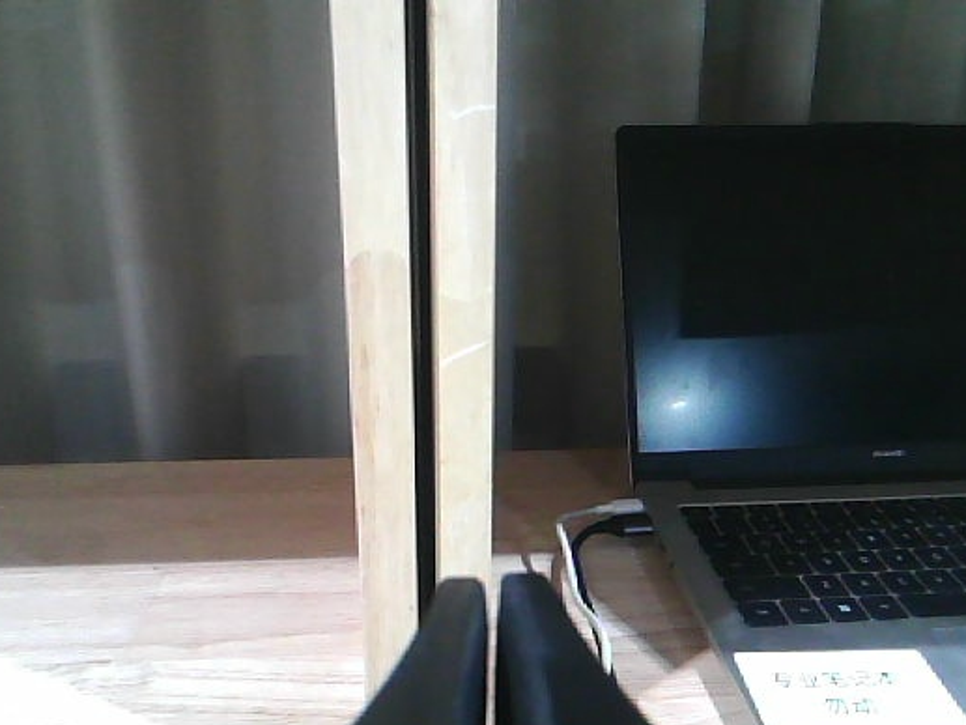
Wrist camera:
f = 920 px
the wooden post located at [464, 281] sideways correction - Left: 4 mm.
gripper approach offset of the wooden post located at [464, 281] - 155 mm.
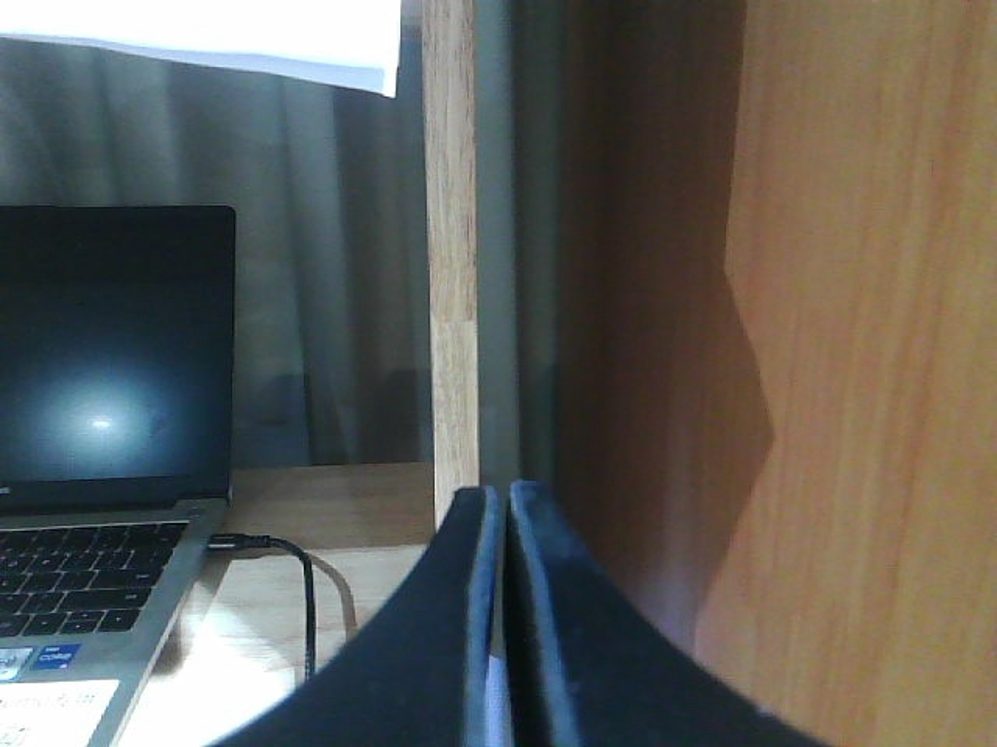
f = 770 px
the paper located at [232, 33] sideways correction - Left: 67 mm.
gripper approach offset of the paper located at [232, 33] - 114 mm.
